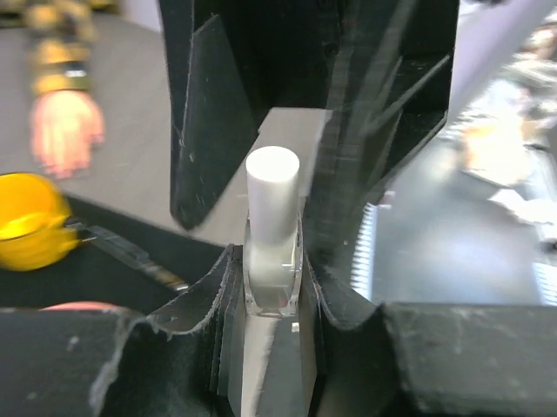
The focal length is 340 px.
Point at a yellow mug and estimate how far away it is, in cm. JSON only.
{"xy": [36, 239], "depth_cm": 35.8}
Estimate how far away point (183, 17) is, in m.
0.110
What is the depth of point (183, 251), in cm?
46.5
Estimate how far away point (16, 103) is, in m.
0.537
